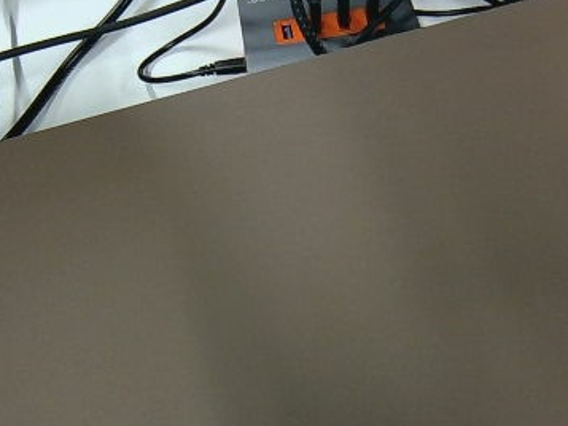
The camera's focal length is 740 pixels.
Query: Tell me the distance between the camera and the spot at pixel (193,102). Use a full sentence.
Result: The z-distance from the camera to the spot at pixel (193,102) is 33.1 cm.
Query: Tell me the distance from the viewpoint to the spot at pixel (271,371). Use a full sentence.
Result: Relative to the camera, the spot at pixel (271,371) sits at a depth of 27.4 cm.
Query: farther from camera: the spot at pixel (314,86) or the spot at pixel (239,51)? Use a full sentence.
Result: Comparing the spot at pixel (239,51) and the spot at pixel (314,86), the more distant object is the spot at pixel (239,51).
